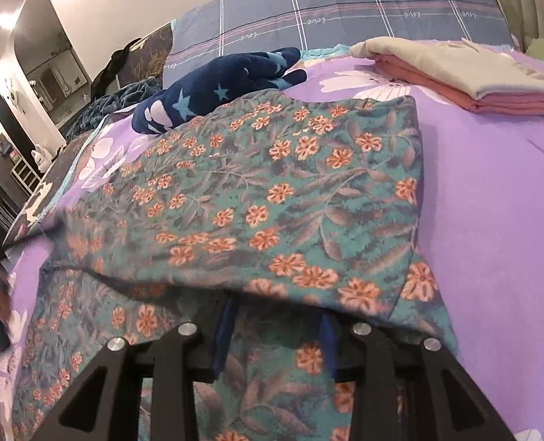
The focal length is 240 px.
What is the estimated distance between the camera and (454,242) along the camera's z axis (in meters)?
0.091

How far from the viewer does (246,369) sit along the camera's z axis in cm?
9.5

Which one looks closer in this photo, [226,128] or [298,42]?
[226,128]

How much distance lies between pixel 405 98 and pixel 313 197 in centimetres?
14.3

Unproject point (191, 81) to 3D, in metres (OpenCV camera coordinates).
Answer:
(-0.128, -0.222, 0.324)

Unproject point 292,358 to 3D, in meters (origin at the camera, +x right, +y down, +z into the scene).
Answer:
(0.009, 0.060, 0.093)

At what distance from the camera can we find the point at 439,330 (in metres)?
0.070

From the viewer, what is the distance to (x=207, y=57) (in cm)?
75.5

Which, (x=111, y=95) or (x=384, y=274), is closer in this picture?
(x=384, y=274)

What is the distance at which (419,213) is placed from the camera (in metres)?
0.109

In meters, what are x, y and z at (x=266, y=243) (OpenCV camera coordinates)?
(-0.003, 0.012, 0.128)

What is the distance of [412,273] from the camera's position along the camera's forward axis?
0.090 meters

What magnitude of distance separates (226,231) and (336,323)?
88 millimetres

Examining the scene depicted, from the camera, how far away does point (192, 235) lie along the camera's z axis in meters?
0.154

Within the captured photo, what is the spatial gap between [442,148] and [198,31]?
1079 millimetres

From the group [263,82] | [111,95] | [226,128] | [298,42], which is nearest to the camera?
[226,128]

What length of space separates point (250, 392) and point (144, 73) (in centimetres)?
138.3

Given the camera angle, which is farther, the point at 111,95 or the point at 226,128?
the point at 111,95

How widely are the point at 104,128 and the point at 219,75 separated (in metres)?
0.601

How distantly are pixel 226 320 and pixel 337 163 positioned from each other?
0.121 metres

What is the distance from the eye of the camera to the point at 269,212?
0.148 m

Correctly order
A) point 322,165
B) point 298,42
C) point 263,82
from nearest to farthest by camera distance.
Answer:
point 322,165
point 263,82
point 298,42

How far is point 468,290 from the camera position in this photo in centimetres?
7.5
